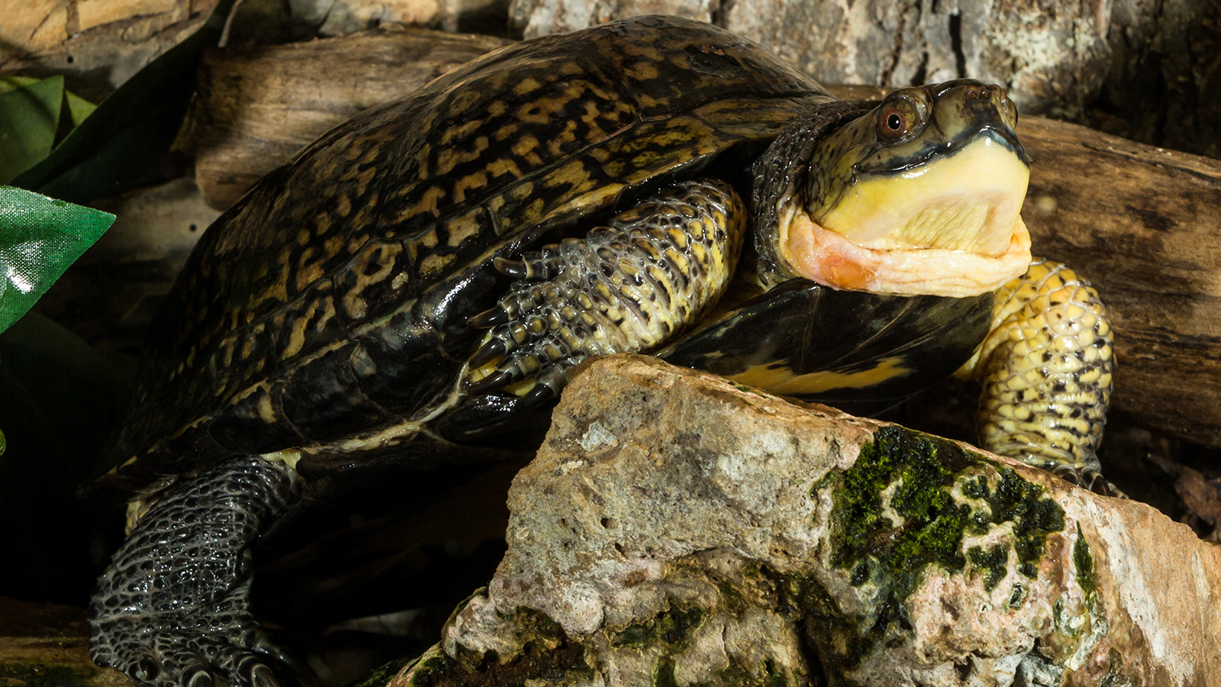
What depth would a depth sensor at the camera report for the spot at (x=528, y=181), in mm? 261 millimetres
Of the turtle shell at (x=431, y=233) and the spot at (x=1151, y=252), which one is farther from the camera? the spot at (x=1151, y=252)
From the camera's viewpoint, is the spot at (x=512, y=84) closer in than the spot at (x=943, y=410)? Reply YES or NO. YES
